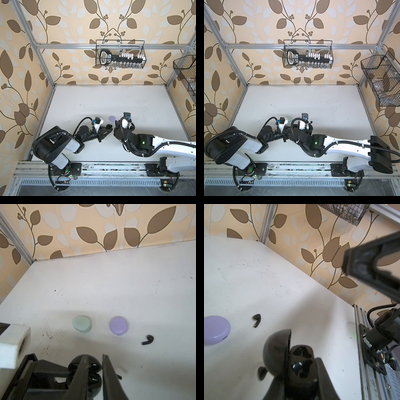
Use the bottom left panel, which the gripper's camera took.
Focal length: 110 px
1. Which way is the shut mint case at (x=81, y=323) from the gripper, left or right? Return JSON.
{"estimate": "left"}
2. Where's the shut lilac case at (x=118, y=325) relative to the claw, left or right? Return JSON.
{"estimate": "right"}
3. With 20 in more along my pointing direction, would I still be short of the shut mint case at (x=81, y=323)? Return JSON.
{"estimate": false}
